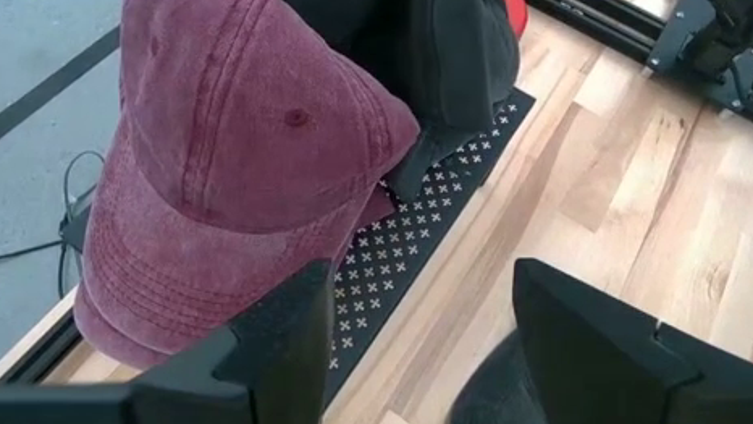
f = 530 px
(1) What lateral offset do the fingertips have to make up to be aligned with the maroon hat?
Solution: Roughly 57 mm to the left.
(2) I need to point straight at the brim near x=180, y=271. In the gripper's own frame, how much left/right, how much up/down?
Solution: To center the brim near x=180, y=271 on the tool axis, the gripper moves 111 mm to the left and 70 mm down.
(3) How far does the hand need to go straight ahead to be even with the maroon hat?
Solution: 108 mm along the approach axis.
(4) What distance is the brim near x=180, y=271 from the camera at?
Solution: I'd estimate 261 mm.
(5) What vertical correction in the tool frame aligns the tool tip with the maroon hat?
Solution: You need 6 mm up.
